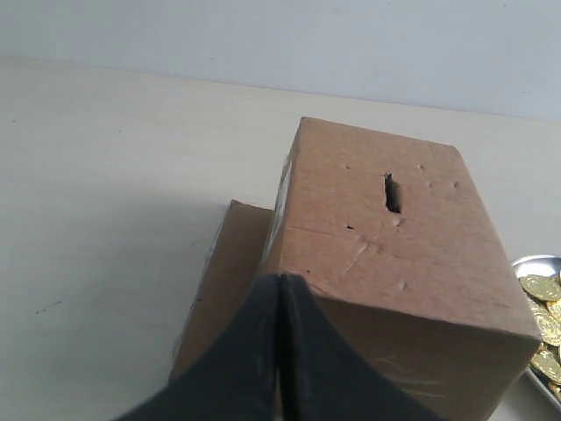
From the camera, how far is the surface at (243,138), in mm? I'd say 528 mm.
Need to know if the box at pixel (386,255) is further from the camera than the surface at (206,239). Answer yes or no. No.
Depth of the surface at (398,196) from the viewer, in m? Around 0.283 m.
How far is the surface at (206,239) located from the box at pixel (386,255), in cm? Somewhere around 18.6 cm.
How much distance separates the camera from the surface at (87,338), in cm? About 28.5 cm.
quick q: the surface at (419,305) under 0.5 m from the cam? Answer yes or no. Yes.
